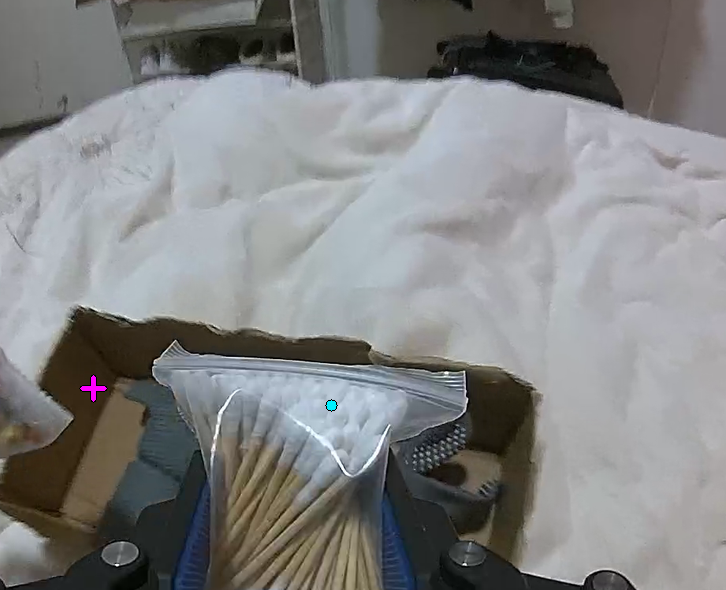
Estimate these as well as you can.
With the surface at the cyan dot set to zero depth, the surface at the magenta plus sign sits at 15 cm.
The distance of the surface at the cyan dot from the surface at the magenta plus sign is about 22 cm.
